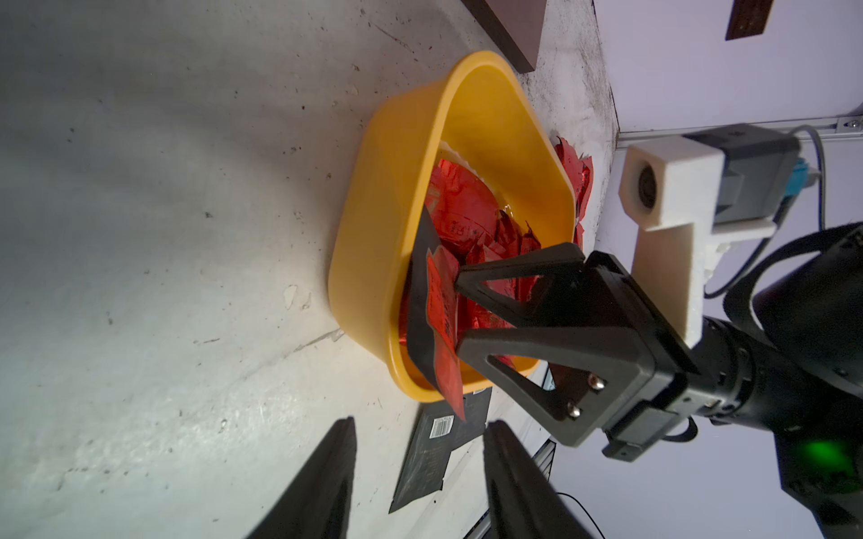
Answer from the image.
the black sachet at pixel (x=418, y=310) height off gripper centerline, wrist view (cm; positive means down): -1.7
lateral move to align with the black sachet at pixel (x=418, y=310) (cm; use signs: + is right): -0.2
TCP to the black sachet at pixel (x=418, y=310) along tool axis (cm): 4.0
